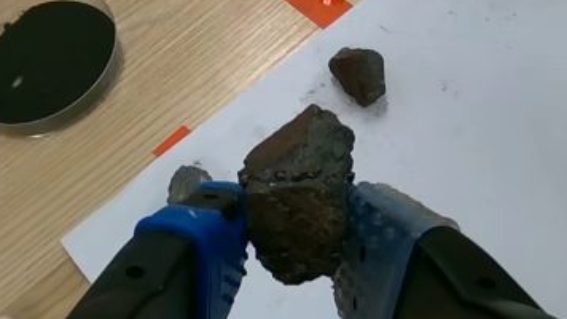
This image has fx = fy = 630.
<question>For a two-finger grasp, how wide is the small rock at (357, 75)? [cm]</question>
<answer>2.7 cm</answer>
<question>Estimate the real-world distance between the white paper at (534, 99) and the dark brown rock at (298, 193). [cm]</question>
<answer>Approximately 18.1 cm.</answer>
